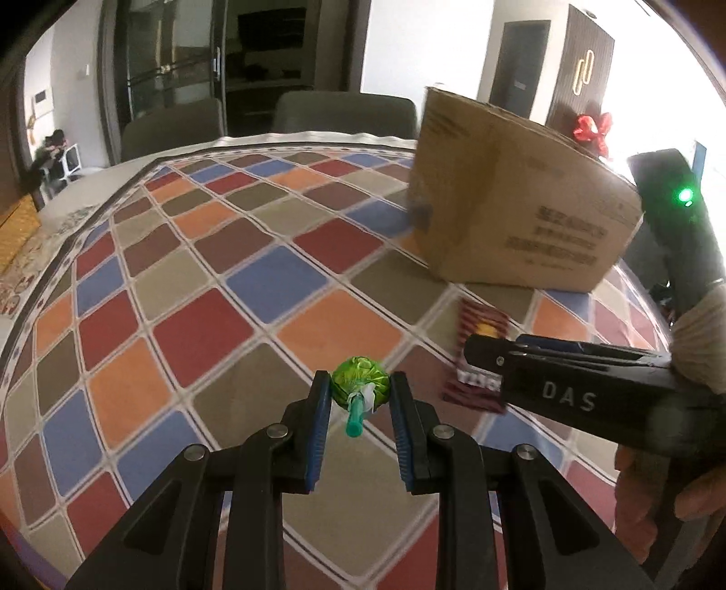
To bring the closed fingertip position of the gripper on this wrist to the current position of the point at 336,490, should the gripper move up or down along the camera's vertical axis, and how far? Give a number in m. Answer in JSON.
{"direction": "down", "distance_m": 0.061}

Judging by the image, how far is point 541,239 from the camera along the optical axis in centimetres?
19.6

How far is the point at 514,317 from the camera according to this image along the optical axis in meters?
0.220

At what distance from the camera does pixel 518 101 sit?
2031mm

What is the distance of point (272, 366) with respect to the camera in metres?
0.169

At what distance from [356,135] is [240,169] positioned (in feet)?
1.063

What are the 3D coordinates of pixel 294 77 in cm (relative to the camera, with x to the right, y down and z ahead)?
(-71.1, -251.3, 219.6)

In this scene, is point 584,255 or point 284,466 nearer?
point 284,466

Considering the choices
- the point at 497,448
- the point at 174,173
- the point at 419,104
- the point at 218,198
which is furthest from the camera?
the point at 419,104

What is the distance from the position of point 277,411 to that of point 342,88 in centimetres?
147.1

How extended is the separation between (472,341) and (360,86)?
4.489ft

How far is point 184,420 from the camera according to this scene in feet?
0.445

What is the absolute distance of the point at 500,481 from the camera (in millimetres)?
61

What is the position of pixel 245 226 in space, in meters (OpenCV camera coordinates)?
(-0.121, -0.088, 0.271)

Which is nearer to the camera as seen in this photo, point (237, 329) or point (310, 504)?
point (310, 504)

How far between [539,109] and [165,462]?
3.010 m

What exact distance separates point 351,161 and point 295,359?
0.384 meters

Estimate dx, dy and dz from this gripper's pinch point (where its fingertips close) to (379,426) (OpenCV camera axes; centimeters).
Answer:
(1.2, 3.3, 2.0)

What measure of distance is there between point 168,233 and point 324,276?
200 millimetres

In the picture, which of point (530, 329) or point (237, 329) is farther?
point (530, 329)

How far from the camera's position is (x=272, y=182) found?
349 mm

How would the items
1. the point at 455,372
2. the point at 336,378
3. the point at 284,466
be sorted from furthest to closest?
the point at 455,372 → the point at 336,378 → the point at 284,466

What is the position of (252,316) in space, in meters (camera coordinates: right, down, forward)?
(-0.078, 0.006, 0.194)

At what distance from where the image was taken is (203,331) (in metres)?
0.180

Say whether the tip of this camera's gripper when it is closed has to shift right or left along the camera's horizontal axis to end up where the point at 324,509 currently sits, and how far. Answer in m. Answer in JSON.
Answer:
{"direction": "left", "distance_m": 0.018}

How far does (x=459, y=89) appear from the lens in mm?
1017

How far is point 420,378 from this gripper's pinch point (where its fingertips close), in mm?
60
